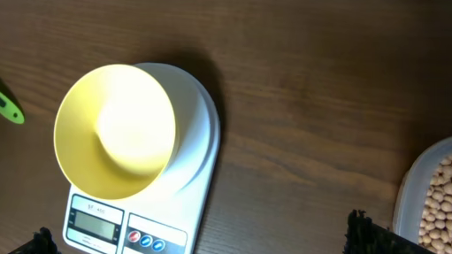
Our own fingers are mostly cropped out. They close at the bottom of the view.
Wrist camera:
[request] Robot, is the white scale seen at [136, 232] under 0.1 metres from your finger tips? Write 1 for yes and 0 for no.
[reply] 0
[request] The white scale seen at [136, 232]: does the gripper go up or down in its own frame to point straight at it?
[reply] Down
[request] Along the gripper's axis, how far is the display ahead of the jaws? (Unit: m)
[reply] 0.184 metres
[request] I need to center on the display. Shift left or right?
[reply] Left
